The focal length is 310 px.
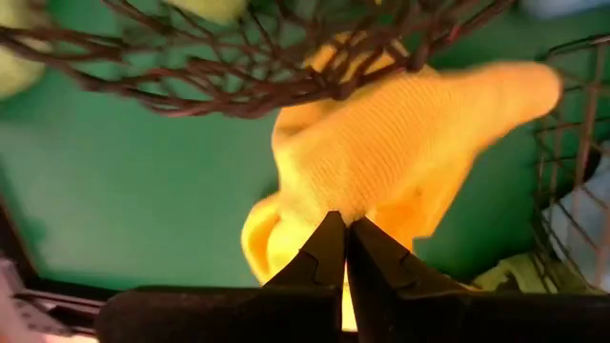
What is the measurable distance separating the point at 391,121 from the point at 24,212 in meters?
0.393

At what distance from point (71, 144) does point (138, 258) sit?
0.439ft

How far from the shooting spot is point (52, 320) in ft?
1.207

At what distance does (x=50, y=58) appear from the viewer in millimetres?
123

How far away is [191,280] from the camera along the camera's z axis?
0.335 meters

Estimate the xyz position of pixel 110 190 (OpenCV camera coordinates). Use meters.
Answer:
(-0.188, 0.015, 0.291)

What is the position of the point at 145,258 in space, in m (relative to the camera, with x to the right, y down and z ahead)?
(-0.174, 0.091, 0.328)

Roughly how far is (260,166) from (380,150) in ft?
0.513

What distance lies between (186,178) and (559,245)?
30.5 centimetres

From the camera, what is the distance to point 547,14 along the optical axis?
17.5 centimetres

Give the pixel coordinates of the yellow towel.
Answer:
(355, 206)

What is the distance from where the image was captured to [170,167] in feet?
0.885

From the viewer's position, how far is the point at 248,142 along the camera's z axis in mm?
249

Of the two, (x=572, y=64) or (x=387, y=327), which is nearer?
(x=387, y=327)

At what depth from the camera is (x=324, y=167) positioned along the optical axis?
115 mm

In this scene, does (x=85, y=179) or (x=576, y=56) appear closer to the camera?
(x=576, y=56)

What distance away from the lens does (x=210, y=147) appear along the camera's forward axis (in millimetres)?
255

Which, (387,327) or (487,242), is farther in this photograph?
(487,242)
